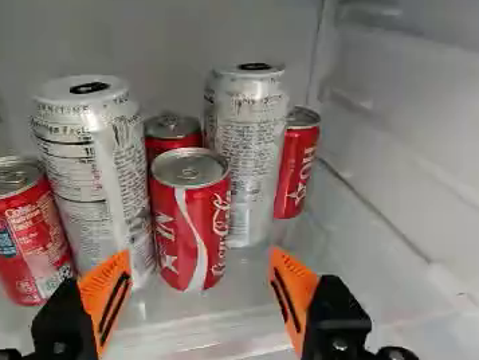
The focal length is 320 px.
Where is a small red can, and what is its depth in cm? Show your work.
Position in the image: (302, 120)
Endpoints: (289, 217), (305, 108)
Size in pixels = sqrt((305 - 289)**2 + (217 - 108)**2) = 110 px
Actual size ~ 10.8 cm
Distance = focal length * actual size / size in pixels = 320 * 10.8 / 110 = 31.4 cm
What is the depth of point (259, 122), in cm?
23.0
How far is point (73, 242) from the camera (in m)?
0.230
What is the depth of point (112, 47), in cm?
33.8
